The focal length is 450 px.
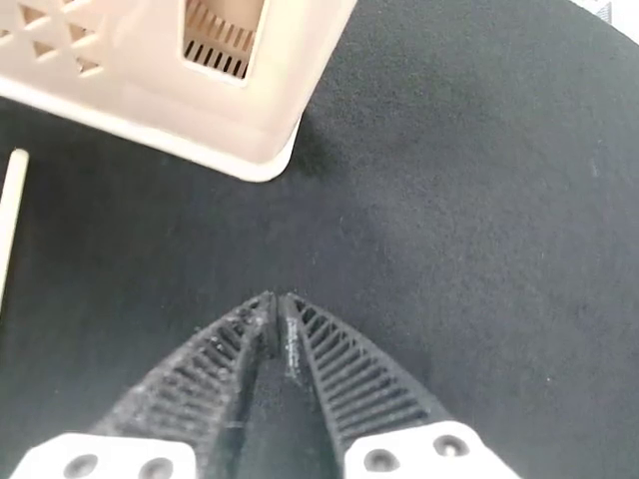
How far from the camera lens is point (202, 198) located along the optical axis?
0.619 feet

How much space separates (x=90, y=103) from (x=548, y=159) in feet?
0.776

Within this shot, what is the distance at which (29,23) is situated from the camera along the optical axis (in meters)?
0.146

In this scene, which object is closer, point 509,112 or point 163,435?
point 163,435

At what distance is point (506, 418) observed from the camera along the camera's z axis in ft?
0.628

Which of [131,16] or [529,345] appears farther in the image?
[529,345]

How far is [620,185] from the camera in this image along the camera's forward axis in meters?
0.271

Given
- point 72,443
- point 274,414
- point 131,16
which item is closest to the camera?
point 72,443

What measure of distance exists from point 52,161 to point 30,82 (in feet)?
0.101

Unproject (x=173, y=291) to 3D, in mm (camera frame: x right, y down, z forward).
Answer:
(-53, 22, 171)

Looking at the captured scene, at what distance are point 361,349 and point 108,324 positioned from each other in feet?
0.327

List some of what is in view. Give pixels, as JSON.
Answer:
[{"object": "slanted chopstick", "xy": [11, 215]}]

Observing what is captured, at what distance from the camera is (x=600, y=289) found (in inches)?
9.23

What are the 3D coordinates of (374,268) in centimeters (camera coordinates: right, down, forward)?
(2.7, 1.6, 20.0)

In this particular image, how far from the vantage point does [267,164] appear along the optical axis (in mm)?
195

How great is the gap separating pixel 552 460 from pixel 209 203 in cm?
18.0

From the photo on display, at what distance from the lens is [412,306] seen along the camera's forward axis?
7.81 inches

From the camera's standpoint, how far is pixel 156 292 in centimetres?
16.9
